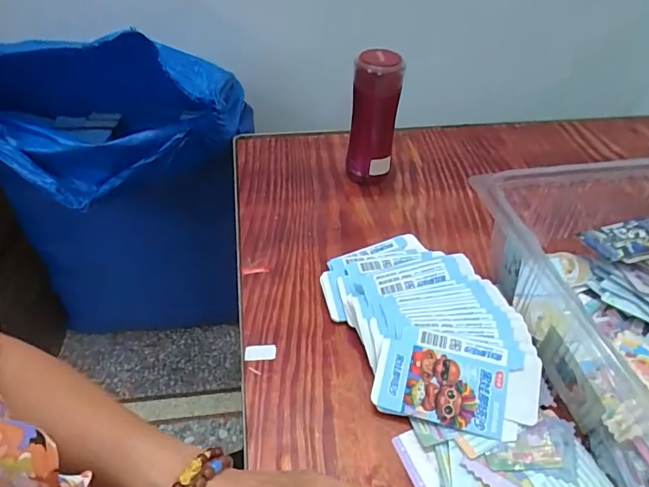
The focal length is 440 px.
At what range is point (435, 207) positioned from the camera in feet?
2.150

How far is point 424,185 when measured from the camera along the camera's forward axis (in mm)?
688

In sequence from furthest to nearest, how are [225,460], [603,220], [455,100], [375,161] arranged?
[455,100] → [375,161] → [603,220] → [225,460]

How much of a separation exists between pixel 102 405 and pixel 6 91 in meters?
0.845

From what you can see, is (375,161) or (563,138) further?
(563,138)

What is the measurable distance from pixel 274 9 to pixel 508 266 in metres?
0.438

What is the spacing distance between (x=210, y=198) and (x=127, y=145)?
16.2 centimetres

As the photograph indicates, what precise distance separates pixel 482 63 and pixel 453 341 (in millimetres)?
469

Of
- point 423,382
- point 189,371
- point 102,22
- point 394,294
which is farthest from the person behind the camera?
point 189,371

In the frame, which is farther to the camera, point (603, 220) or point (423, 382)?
point (603, 220)

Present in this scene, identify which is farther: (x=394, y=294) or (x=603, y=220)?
(x=603, y=220)

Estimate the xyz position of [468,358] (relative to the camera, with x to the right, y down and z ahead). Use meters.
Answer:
(0.139, 0.111, 0.426)

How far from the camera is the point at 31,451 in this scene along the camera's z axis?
17.4cm

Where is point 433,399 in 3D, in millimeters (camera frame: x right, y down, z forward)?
(102, 146, 413)

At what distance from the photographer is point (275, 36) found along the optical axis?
68.4cm

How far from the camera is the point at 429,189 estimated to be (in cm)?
68.6

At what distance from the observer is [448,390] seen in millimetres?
415

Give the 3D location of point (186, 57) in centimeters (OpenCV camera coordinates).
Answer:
(-23.9, -32.4, 76.6)

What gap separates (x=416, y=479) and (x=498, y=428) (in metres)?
0.088

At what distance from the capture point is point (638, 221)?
0.543 meters

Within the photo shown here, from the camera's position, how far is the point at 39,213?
0.881m

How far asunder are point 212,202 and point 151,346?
600mm

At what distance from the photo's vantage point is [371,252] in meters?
0.570
